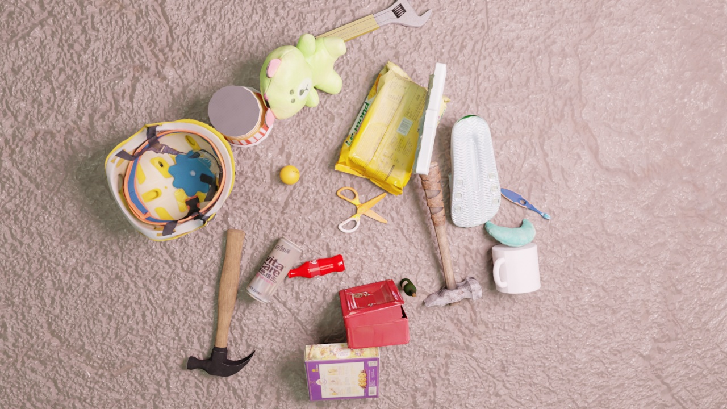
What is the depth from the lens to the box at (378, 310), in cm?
105.2
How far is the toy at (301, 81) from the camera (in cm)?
100.2
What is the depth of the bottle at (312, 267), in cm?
109.3
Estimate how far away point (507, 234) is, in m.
1.087
